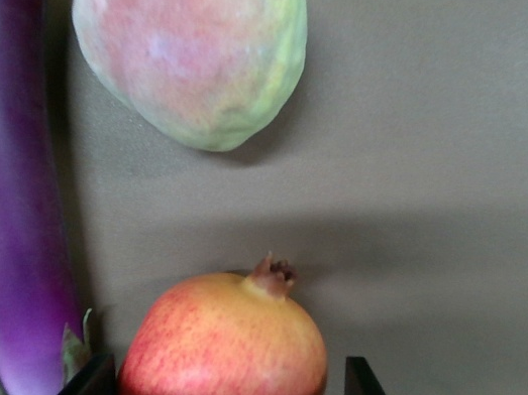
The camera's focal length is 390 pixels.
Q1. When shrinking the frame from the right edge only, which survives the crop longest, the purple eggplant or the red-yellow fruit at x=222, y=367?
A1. the purple eggplant

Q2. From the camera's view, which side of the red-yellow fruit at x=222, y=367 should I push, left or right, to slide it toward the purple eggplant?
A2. right

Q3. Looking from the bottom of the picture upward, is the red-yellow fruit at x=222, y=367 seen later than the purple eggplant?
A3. no

